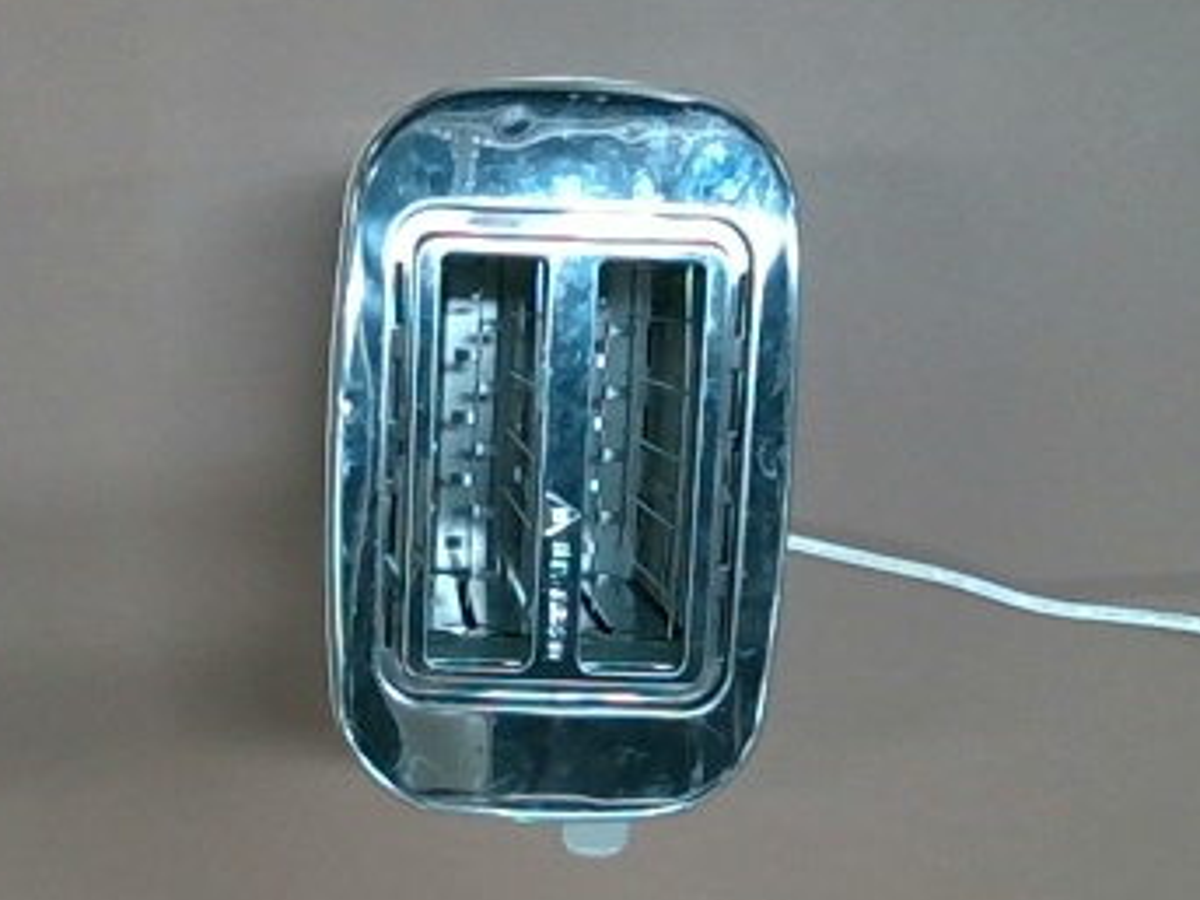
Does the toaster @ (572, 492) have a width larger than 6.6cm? yes
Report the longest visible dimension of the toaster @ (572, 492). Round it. 25cm
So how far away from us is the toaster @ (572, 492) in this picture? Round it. 46cm
